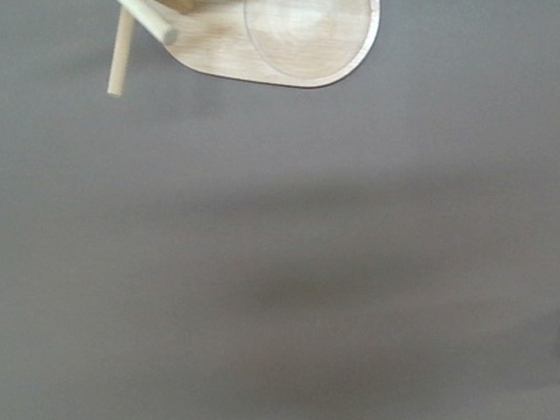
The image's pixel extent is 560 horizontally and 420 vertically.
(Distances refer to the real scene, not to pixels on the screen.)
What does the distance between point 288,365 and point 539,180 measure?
0.344 metres

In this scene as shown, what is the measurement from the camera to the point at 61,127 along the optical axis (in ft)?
1.823

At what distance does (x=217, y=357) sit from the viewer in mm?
604

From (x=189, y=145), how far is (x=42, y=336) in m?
0.286

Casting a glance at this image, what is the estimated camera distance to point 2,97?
55.3 cm

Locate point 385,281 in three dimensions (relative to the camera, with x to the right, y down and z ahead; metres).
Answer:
(0.116, 0.079, 0.565)

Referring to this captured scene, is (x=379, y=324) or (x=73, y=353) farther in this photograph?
(x=73, y=353)

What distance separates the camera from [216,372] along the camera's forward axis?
609 mm

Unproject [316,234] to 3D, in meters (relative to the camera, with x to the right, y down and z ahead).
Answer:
(0.040, 0.026, 0.559)

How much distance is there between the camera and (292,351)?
0.595 meters

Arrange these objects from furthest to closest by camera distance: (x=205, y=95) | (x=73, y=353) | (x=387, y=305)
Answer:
(x=73, y=353), (x=387, y=305), (x=205, y=95)

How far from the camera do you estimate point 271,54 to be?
512 mm

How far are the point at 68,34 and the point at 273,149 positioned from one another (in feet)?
0.732

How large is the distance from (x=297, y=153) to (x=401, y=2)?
174mm

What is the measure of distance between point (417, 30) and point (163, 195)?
30.3 centimetres

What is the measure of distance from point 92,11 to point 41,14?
4.9cm

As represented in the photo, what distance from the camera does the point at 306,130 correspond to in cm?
53.4

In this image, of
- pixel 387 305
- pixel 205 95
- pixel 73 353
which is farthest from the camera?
pixel 73 353

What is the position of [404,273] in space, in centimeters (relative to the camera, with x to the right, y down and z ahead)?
(13.6, 7.0, 56.1)

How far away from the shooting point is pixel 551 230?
1.757ft

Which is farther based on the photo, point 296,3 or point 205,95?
point 205,95

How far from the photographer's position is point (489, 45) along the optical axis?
49.9 centimetres
